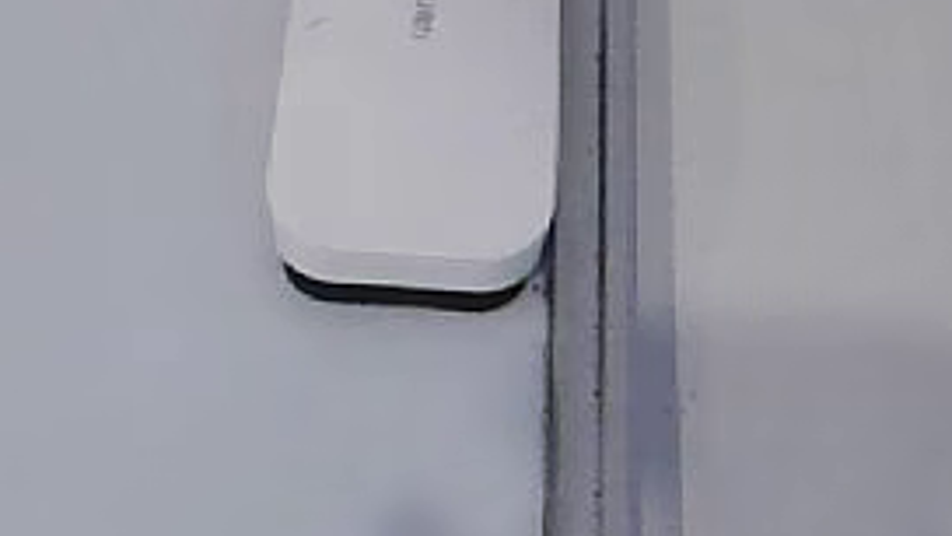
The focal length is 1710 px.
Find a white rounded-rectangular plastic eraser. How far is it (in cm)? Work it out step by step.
Position in the image: (411, 155)
Endpoints: (286, 68), (555, 79)
Size in the image = √((555 − 286)² + (79 − 68)²) = 269 px
True size ≈ 6.1 cm
Depth = focal length × true size ÷ size in the image = 1710 × 6.1 ÷ 269 = 38.8 cm
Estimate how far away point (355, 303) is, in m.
0.38
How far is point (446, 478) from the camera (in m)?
0.36
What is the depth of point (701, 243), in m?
0.40
